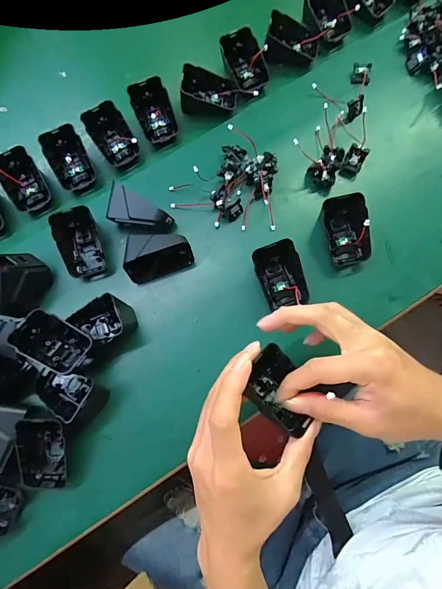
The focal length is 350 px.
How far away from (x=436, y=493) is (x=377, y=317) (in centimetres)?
22.4

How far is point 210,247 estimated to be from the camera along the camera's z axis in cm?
38.9

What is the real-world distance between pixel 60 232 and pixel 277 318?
0.794ft

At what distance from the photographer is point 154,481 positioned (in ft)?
1.095

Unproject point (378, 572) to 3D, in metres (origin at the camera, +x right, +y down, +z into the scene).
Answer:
(0.146, 0.257, 0.323)

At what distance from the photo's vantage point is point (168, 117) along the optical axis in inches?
16.40

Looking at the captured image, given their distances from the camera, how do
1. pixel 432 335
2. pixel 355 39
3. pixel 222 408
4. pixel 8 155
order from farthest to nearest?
pixel 432 335
pixel 355 39
pixel 8 155
pixel 222 408

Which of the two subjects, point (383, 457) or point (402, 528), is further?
point (383, 457)

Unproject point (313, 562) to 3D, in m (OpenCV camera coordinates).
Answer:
(0.102, 0.295, 0.384)

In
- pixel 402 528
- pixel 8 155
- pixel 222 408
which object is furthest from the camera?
pixel 8 155

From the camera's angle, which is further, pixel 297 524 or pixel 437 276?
pixel 297 524

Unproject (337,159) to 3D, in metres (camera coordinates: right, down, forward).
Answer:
(0.129, -0.149, 0.386)

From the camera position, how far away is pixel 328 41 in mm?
443

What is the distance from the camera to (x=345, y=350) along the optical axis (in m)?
0.269

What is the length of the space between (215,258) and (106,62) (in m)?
0.617

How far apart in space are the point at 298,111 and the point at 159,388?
0.365 m

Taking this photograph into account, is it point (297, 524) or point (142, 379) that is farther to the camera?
point (297, 524)

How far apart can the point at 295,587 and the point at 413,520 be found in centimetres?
15.1

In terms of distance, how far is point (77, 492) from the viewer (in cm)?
33.0

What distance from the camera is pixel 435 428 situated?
0.257 meters

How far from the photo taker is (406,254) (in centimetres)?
37.6

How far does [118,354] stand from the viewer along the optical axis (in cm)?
36.2

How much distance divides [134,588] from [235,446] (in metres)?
0.268
